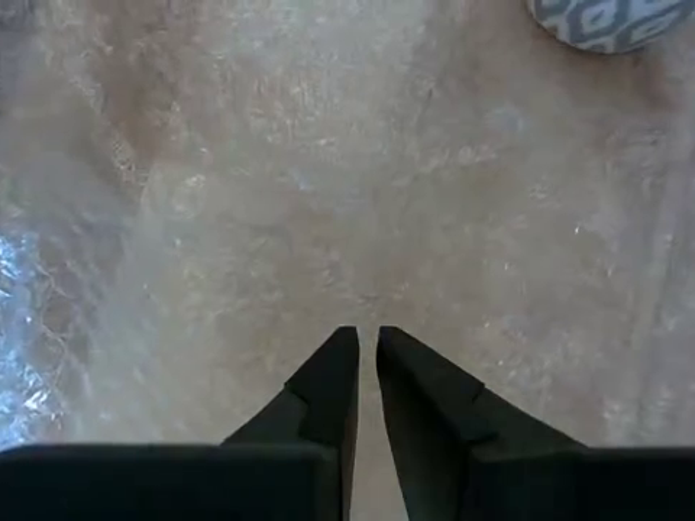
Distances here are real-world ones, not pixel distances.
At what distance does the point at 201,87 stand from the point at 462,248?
0.115 meters

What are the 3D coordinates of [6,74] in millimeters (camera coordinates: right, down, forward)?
(-127, -69, 168)

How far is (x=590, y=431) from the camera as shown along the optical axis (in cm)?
16.1

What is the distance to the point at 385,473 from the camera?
0.150 m

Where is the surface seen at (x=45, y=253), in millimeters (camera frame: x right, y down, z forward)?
(-108, -2, 162)

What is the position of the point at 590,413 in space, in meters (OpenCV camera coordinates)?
(0.082, 0.052, 0.162)

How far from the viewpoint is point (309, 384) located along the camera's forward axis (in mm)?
74

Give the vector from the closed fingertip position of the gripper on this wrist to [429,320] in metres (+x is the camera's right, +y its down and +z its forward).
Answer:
(0.024, 0.001, 0.056)

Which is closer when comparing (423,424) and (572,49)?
(423,424)

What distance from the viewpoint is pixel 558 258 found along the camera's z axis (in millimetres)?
171

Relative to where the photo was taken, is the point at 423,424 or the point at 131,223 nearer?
the point at 423,424

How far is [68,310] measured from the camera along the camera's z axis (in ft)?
0.529

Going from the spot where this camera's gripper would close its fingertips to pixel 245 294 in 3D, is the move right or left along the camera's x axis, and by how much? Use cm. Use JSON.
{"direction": "left", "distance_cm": 4.2}

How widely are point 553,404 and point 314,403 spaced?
0.125m

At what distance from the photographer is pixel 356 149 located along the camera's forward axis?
176 mm

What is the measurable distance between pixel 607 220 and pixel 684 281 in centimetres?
3.4

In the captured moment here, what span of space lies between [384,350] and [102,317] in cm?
11.8

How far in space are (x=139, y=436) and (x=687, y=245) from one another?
205 millimetres

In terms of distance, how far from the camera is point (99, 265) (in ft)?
0.539

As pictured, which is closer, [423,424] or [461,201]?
[423,424]

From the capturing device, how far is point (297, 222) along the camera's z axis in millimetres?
172

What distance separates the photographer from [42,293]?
0.160 m

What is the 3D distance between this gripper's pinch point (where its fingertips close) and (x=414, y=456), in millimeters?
35

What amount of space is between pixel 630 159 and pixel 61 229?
208 mm

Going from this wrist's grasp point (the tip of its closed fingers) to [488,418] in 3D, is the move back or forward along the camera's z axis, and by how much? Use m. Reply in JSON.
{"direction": "back", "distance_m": 0.045}
